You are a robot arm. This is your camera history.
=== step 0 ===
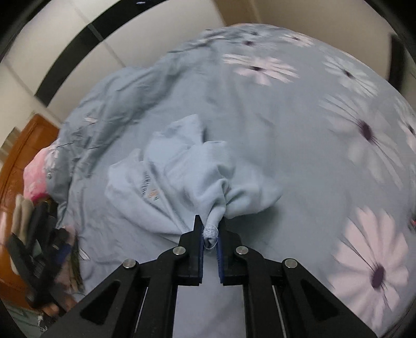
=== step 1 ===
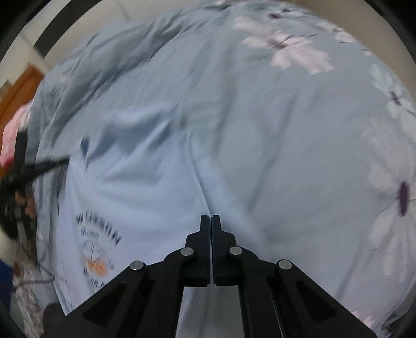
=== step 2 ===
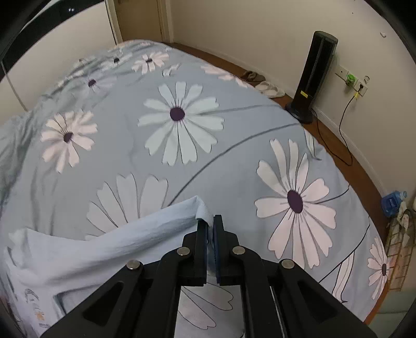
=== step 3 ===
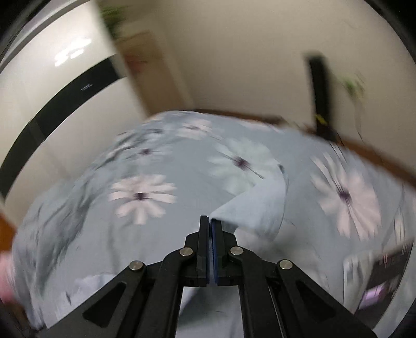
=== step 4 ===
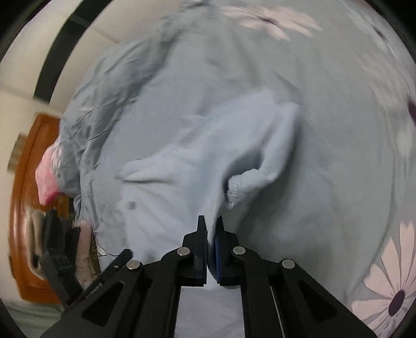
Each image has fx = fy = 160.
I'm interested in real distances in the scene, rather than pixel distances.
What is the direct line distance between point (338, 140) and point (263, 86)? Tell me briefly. Just about 122 millimeters.
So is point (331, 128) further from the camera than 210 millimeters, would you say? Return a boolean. False
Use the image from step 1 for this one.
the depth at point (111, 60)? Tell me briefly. About 308 millimeters.
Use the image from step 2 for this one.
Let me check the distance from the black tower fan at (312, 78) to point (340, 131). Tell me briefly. It comes to 541 millimeters.
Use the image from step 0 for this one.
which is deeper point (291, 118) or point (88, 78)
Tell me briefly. Point (88, 78), it's more distant.
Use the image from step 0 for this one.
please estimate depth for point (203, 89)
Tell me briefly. Its depth is about 451 millimeters.
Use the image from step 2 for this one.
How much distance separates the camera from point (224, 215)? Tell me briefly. Depth: 208 millimeters.
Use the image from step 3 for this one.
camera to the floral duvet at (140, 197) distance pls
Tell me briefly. The camera is 453 millimeters from the floral duvet at (140, 197).
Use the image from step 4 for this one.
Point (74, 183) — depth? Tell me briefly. Maybe 564 millimeters.
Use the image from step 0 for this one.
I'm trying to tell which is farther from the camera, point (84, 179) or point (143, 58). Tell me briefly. The more distant is point (143, 58).
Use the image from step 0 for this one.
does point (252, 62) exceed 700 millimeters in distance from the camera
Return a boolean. False
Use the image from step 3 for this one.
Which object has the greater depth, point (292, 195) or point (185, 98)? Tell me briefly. Probably point (185, 98).
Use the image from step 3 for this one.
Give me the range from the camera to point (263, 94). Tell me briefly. 1477 millimeters from the camera.
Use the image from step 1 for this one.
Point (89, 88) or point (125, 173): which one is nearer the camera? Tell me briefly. Point (125, 173) sits closer.
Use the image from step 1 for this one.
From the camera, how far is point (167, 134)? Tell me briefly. 194 millimeters, roughly.
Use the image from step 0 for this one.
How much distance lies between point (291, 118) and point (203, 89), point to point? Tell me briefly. Around 298 millimeters, point to point.
